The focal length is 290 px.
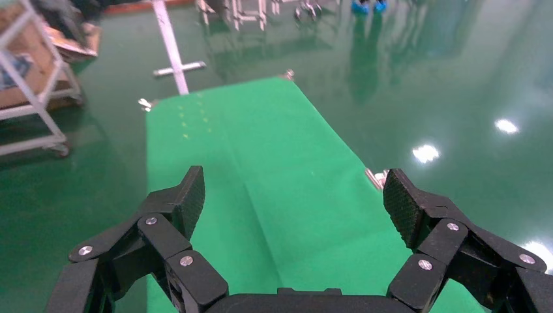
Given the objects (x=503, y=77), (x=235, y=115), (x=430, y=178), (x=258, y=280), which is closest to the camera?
(x=258, y=280)

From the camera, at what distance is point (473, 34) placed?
101.26 inches

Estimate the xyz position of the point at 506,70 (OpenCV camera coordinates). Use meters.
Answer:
(1.708, -0.667, 2.110)

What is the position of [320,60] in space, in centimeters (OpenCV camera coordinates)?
(37.1, -87.1, 250.4)

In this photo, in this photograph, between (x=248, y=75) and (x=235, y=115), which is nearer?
(x=235, y=115)

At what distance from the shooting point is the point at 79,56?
2796 millimetres

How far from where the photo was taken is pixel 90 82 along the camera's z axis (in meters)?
2.454

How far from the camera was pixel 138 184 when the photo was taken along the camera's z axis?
5.065 feet

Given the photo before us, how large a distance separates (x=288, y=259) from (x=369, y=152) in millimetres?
1196

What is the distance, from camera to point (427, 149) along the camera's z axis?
5.343 feet

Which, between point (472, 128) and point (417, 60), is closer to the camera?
point (472, 128)

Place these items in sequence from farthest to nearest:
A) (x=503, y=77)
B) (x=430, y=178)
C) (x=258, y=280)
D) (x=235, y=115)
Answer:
(x=503, y=77), (x=430, y=178), (x=235, y=115), (x=258, y=280)

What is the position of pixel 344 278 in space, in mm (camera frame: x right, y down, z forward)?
(133, 237, 568)

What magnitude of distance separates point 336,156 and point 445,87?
1688mm

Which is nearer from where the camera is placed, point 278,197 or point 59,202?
point 278,197

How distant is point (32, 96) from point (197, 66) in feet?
4.193

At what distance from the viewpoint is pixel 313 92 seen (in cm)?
216.9

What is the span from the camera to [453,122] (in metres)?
1.762

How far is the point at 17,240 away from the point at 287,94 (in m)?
1.461

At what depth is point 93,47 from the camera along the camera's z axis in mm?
3000

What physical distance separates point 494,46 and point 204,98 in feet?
8.408

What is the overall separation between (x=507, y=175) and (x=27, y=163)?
274.5 cm

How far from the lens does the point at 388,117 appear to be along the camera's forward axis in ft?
6.136
